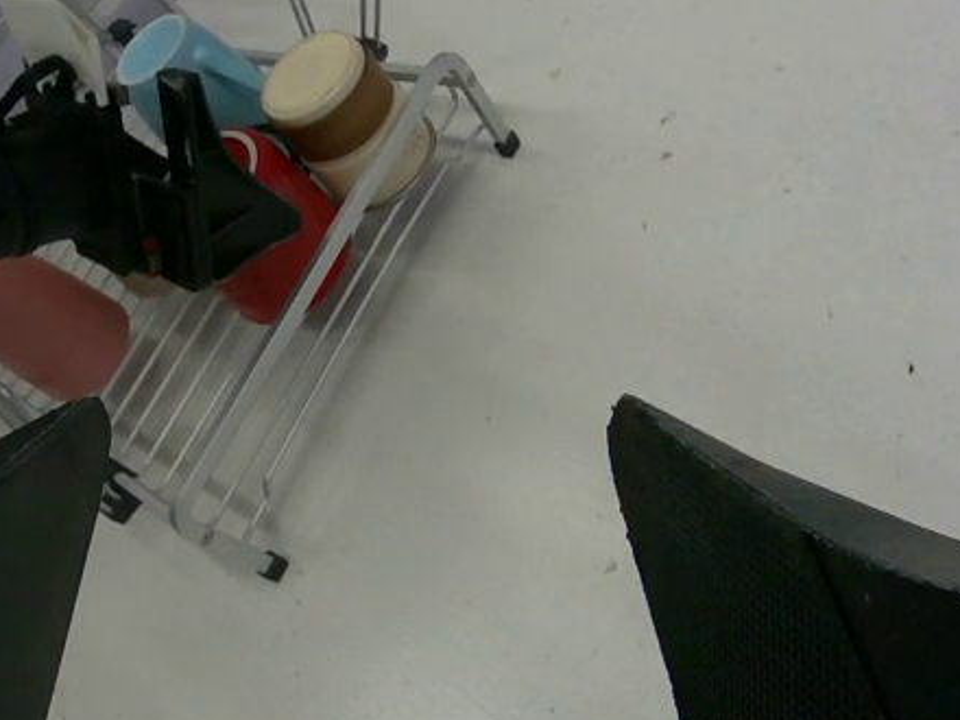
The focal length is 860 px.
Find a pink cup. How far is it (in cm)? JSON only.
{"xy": [27, 310], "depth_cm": 51.2}
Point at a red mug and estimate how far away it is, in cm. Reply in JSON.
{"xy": [260, 289], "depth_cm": 47.8}
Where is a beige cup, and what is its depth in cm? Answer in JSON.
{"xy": [332, 101], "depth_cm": 45.3}
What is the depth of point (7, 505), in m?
0.109
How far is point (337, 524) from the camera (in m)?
0.477
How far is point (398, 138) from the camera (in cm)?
46.8
